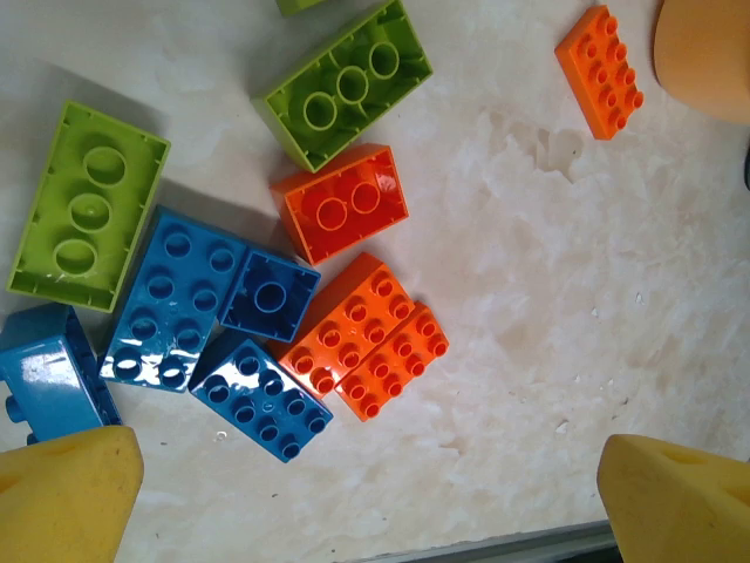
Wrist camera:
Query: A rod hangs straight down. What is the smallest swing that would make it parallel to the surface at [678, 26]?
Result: around 11°
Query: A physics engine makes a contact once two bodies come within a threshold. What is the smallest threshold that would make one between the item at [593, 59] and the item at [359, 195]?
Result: around 12 centimetres
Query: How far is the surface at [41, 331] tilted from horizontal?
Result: around 88°
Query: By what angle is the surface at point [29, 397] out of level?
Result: around 2°
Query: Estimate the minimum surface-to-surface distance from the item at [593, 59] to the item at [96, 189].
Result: around 19 centimetres
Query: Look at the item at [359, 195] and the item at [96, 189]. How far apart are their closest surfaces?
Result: around 4 centimetres
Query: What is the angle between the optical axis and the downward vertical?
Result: around 35°
